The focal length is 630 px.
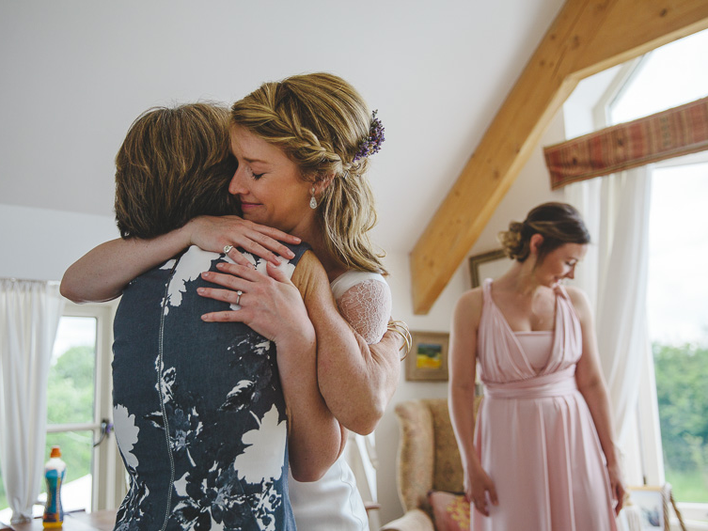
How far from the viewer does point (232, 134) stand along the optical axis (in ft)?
3.24

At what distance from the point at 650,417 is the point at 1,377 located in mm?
3621

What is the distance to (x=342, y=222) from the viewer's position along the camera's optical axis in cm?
110

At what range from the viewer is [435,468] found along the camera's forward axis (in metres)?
4.05

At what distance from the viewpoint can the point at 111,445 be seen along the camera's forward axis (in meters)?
3.85

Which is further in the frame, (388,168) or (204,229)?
(388,168)

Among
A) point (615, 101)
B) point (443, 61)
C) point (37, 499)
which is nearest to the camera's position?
point (37, 499)

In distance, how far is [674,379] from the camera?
379 centimetres

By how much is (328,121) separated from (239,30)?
7.26ft

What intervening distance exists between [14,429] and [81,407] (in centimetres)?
81

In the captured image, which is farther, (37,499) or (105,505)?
(105,505)

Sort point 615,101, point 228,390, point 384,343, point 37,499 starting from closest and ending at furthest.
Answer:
point 228,390
point 384,343
point 37,499
point 615,101

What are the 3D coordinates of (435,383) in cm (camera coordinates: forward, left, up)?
(481, -62, -90)

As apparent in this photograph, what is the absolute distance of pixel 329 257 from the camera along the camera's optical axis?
109cm

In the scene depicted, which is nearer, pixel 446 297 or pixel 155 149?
pixel 155 149

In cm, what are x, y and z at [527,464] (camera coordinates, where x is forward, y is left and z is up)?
(232, -63, -73)

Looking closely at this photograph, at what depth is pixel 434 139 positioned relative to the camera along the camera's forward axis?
405 cm

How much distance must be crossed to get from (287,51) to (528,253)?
1.59 metres

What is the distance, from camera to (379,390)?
92cm

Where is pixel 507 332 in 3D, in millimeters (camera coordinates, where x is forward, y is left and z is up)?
(2399, -577, -251)

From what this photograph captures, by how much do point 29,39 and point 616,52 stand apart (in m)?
2.92

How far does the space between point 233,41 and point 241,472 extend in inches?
103

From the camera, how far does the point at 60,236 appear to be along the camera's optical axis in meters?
3.29
